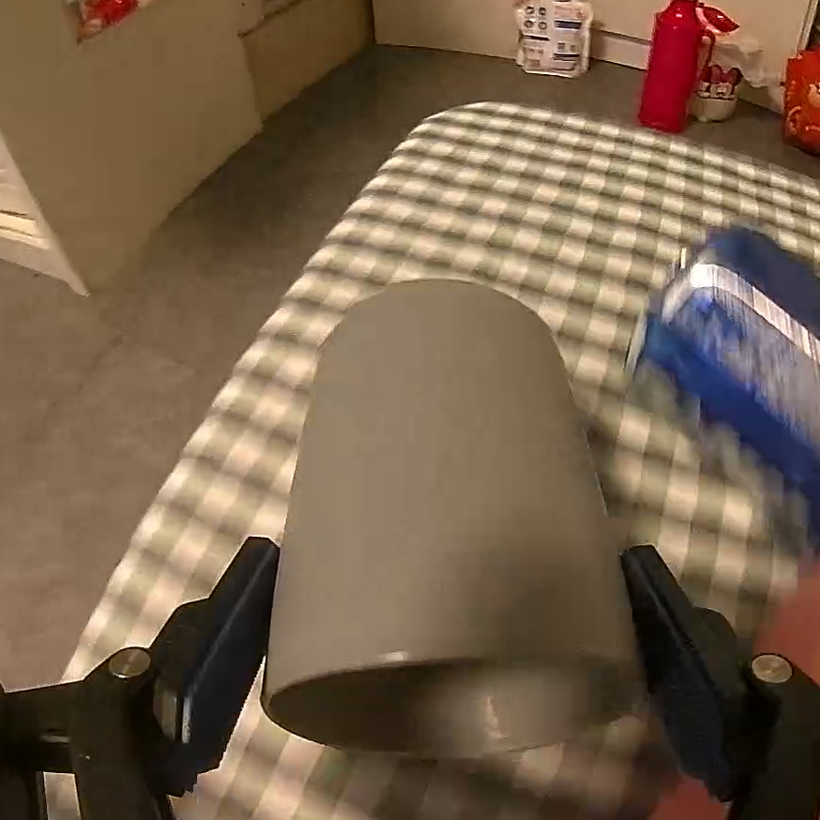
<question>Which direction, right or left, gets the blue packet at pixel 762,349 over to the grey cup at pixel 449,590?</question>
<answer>Left.</answer>
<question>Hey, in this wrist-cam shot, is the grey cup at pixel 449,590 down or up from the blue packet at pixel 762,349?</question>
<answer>Down.</answer>
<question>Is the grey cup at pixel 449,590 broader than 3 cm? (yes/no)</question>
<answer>Yes.</answer>
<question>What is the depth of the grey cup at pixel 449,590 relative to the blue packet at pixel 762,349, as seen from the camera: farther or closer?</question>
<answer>Closer.</answer>
